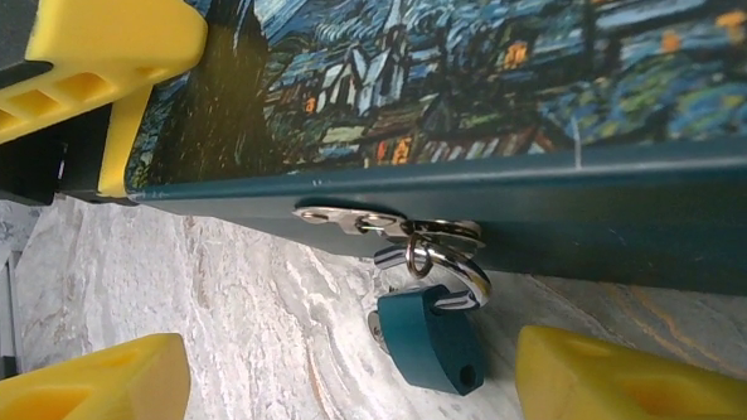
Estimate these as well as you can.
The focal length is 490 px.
Question: Should the photographer's focus distance for the tiny teal padlock located at [432, 350] be set farther or nearer compared with that for the box lid located at [508, 15]?
Answer: Farther.

Question: If a second camera were placed far out along the first camera's view direction, facing back at it, which object would it see as more distant, the box lid located at [508, 15] or the tiny teal padlock located at [432, 350]?
Answer: The box lid.

